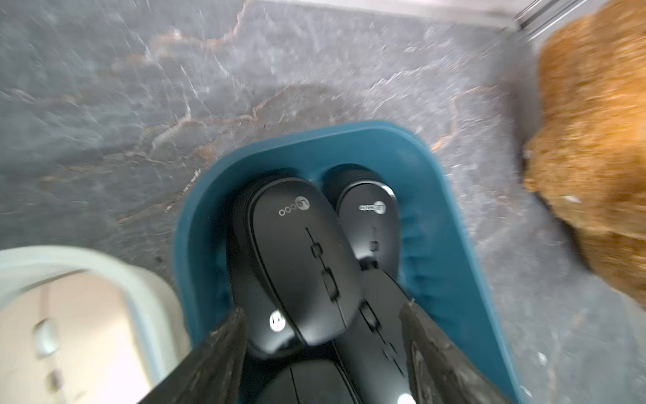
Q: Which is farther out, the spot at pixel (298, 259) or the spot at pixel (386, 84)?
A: the spot at pixel (386, 84)
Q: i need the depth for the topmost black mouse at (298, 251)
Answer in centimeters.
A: 12.8 centimeters
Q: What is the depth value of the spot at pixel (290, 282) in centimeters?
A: 12.3 centimeters
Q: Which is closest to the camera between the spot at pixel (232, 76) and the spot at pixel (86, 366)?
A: the spot at pixel (86, 366)
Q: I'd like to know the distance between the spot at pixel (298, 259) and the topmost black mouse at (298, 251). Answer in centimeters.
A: 0.4 centimeters
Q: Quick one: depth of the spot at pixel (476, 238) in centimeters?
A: 24.5 centimeters
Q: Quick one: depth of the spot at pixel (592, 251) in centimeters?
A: 27.7 centimeters
